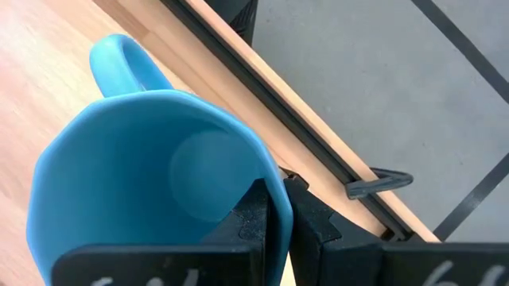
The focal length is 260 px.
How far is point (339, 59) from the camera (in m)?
0.920
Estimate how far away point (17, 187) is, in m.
0.190
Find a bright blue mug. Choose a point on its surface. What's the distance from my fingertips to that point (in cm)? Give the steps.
Where the fingertips would meet: at (276, 188), depth ≈ 10.9 cm
Bright blue mug: at (153, 163), depth ≈ 14.4 cm
Forward = object depth - fingertip depth = 14.4 - 10.9 = 3.5 cm
Right of the fingertips ≈ -6.6 cm
Down from the fingertips ≈ -0.8 cm
Total distance = √(forward² + right² + down²) = √(3.5² + (-6.6)² + (-0.8)²) = 7.5 cm
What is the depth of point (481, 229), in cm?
94.6
